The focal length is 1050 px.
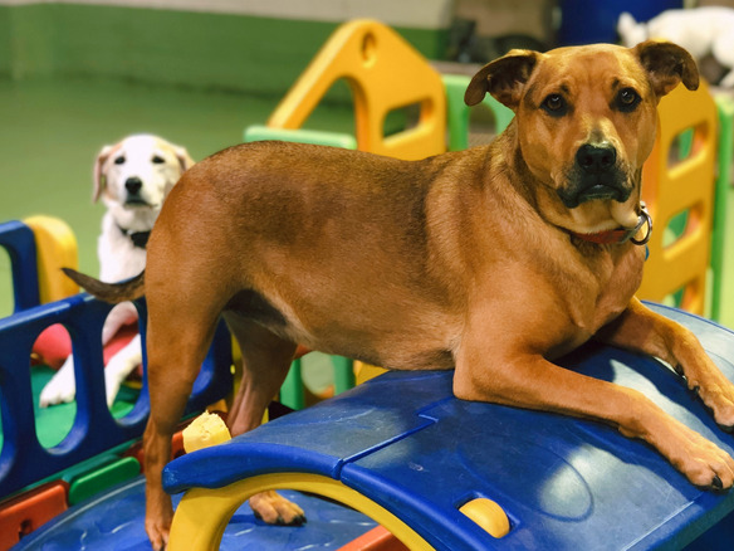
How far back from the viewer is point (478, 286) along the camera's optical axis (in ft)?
5.55

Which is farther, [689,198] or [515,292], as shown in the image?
[689,198]

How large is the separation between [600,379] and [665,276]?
1387mm

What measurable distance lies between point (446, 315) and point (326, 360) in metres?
2.02

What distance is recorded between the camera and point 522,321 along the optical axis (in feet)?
5.35

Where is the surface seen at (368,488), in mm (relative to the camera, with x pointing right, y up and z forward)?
(3, -282, 1394)

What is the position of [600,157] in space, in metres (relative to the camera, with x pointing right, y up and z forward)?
(0.34, 0.17, 1.53)

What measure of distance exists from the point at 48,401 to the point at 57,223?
0.43 meters

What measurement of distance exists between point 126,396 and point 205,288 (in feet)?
2.98

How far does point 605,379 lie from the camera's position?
67.6 inches

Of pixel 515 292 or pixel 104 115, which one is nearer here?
pixel 515 292

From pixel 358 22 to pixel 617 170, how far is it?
1570 millimetres

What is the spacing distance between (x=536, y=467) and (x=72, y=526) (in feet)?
3.56

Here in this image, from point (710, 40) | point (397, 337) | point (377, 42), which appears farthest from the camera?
point (710, 40)

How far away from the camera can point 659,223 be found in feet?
9.30

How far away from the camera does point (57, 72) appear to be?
8930 millimetres

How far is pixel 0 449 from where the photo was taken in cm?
239

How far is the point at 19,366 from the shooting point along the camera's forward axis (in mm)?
2107

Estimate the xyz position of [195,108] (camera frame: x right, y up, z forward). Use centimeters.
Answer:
(-123, 119, 758)

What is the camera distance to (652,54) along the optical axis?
5.51ft

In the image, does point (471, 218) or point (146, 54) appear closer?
point (471, 218)

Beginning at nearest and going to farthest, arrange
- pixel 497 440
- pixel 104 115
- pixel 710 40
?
pixel 497 440 → pixel 710 40 → pixel 104 115

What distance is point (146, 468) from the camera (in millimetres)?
2030
